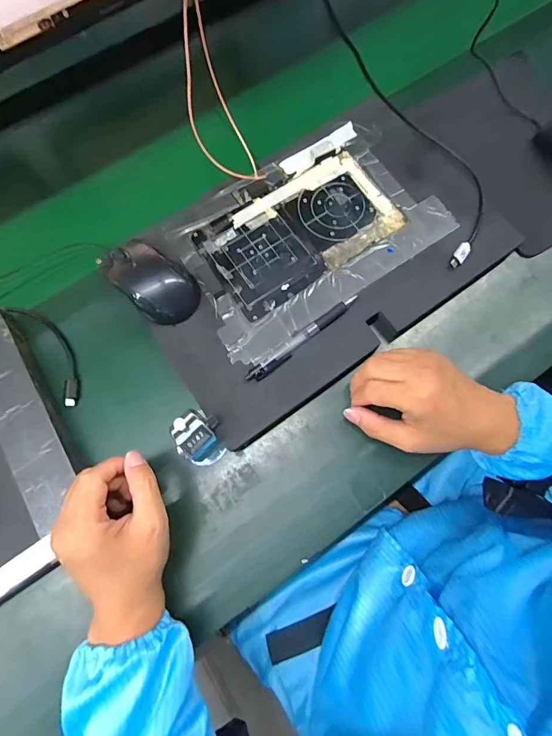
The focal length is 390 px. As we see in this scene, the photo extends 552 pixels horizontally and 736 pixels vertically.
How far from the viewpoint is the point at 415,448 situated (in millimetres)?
356

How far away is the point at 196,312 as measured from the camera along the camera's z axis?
0.413 m

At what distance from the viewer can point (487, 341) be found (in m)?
0.412

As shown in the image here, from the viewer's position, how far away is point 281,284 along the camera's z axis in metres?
0.415

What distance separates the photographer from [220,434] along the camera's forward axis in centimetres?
38.2

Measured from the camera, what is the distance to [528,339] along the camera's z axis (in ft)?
1.330

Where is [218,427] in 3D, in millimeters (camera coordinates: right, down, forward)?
(-53, 55, 382)

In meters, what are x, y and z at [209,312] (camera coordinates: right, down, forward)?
(-0.068, -0.060, 0.412)

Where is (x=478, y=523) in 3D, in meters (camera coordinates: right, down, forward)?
(0.221, 0.167, 0.427)

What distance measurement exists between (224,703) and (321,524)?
484mm

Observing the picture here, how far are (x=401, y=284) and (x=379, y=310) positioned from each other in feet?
0.124

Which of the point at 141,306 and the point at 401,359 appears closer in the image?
the point at 401,359

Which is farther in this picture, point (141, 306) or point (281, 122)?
point (281, 122)

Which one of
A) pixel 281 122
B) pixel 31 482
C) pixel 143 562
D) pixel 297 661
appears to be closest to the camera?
pixel 143 562

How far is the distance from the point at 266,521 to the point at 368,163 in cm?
40.7

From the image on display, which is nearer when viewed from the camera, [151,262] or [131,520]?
[131,520]

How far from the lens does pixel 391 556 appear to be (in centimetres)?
42.8

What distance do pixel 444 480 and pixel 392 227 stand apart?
0.355 meters

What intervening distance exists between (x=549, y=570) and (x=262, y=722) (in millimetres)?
570

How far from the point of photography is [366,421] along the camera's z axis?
14.30 inches

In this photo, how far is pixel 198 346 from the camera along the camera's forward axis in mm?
403

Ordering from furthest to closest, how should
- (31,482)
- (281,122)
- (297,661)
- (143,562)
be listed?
(281,122) > (297,661) > (31,482) > (143,562)

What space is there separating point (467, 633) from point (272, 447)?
211 mm
